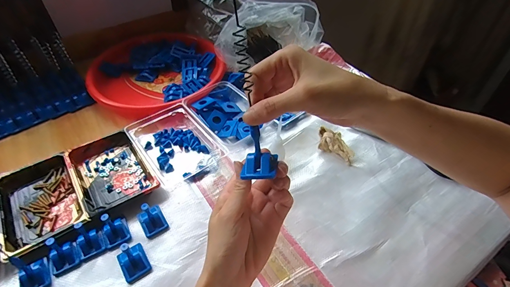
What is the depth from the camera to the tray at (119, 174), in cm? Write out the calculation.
Opposite edges: (84, 205), (155, 174)
Actual size across the line of sight: about 13.0 cm
Size in pixels = sqrt((155 - 84)^2 + (205 - 174)^2) = 77 px
Focal length: about 290 px
Distance from the camera = focal length * actual size / size in pixels = 290 * 13.0 / 77 = 49.0 cm
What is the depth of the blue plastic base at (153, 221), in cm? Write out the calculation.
Opposite edges: (144, 203), (159, 234)
Actual size across the line of sight: about 5.0 cm
Size in pixels = sqrt((159 - 144)^2 + (234 - 203)^2) = 34 px
Distance from the camera = focal length * actual size / size in pixels = 290 * 5.0 / 34 = 42.6 cm
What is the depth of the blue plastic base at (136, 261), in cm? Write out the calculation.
Opposite edges: (124, 243), (140, 279)
Actual size across the line of sight: about 5.0 cm
Size in pixels = sqrt((140 - 124)^2 + (279 - 243)^2) = 39 px
Distance from the camera = focal length * actual size / size in pixels = 290 * 5.0 / 39 = 37.2 cm
